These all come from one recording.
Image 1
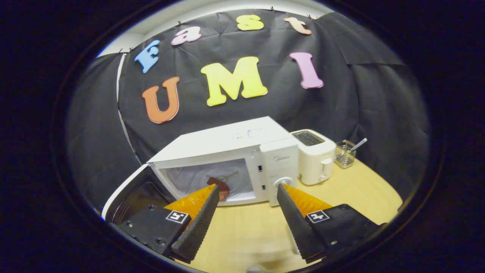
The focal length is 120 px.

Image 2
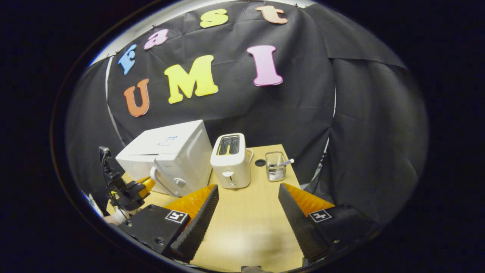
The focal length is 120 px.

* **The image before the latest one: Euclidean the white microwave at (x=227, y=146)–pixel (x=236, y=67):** 24.4 inches
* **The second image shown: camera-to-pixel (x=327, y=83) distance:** 21.9 inches
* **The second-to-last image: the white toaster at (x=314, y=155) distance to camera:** 13.0 inches
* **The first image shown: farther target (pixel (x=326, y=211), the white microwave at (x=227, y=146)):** the white microwave at (x=227, y=146)
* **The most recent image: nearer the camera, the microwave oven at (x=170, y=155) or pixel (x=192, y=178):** the microwave oven at (x=170, y=155)
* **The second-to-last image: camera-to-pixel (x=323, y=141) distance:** 14.9 inches
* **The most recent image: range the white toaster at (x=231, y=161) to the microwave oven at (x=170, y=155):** 7.6 inches
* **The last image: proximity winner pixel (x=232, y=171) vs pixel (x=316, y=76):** pixel (x=232, y=171)
